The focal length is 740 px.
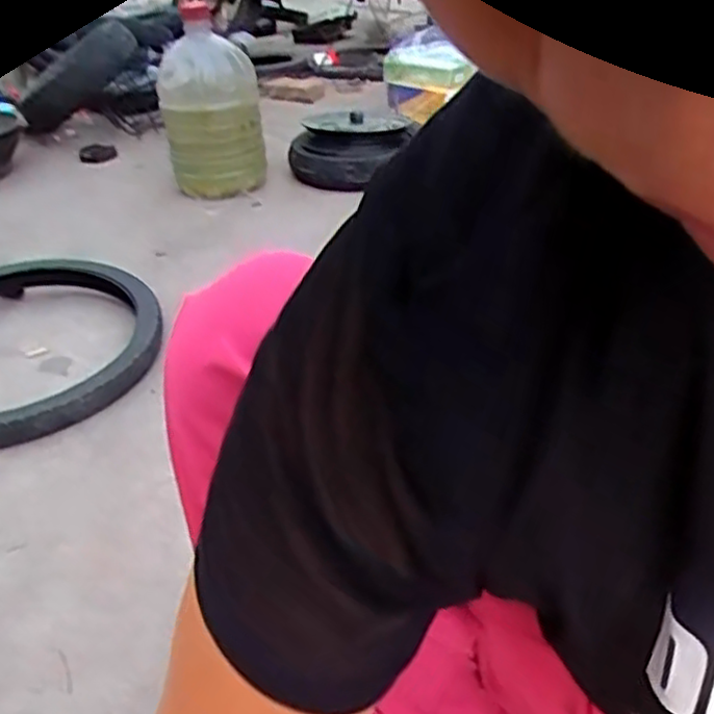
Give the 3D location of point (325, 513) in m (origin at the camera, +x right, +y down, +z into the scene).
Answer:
(-0.009, 0.045, 0.215)

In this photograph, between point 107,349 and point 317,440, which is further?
point 107,349

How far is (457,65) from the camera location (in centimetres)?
194.6

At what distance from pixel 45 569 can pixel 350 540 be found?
2.525 feet

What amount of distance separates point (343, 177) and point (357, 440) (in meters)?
1.518

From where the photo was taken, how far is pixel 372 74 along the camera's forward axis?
2.747 metres

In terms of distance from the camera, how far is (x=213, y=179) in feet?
5.509

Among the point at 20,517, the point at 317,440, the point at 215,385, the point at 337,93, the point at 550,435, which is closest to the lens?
the point at 550,435

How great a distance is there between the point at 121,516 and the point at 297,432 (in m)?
0.806

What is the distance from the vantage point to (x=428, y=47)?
6.717 feet

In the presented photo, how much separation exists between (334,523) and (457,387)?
5.7 cm

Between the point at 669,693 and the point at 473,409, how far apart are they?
0.123 m

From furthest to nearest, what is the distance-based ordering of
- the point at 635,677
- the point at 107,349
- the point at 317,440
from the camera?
the point at 107,349, the point at 635,677, the point at 317,440

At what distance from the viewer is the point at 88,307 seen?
128.2cm

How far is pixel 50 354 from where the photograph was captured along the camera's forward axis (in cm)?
121.8

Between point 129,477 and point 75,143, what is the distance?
5.994ft

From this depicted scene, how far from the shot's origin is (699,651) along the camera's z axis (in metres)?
0.216

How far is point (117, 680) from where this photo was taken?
0.708 m

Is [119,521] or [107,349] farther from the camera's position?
[107,349]

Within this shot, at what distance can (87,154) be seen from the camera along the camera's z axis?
220.8 centimetres

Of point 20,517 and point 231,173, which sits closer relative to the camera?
point 20,517

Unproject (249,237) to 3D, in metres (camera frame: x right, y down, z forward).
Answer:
(-0.239, -0.264, 1.644)

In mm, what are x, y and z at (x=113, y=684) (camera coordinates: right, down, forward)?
(-231, 311, 704)
